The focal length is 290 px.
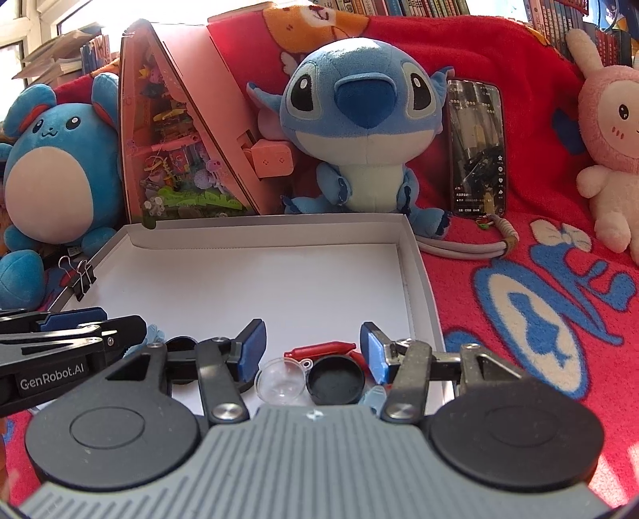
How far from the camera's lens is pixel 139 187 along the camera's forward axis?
28.3 centimetres

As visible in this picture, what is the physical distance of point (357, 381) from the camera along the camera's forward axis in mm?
158

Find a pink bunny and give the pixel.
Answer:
(611,159)

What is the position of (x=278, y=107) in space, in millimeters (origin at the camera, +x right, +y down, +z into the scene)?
(-37, -146, 272)

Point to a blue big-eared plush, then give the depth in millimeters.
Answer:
(360, 119), 210 millimeters

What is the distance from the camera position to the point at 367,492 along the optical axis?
0.035m

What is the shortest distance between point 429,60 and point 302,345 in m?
0.325

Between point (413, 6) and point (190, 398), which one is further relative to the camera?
point (413, 6)

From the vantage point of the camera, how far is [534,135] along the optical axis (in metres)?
0.281

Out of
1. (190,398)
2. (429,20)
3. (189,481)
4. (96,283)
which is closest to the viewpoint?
(189,481)

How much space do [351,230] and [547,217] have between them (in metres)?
0.256

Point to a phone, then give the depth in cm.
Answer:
(477, 147), 28.8 cm

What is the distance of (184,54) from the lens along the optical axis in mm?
206

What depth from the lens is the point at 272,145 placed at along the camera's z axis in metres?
0.271

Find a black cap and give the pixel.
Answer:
(336, 379)

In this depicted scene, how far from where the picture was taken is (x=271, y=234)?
272mm

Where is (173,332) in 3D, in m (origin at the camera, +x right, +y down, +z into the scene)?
(-0.108, 0.060, 0.203)

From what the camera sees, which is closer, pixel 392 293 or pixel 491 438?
pixel 491 438

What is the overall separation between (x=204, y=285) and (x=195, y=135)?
0.466 feet

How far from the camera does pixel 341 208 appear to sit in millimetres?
270

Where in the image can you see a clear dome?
[280,383]

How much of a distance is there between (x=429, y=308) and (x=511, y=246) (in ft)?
0.443
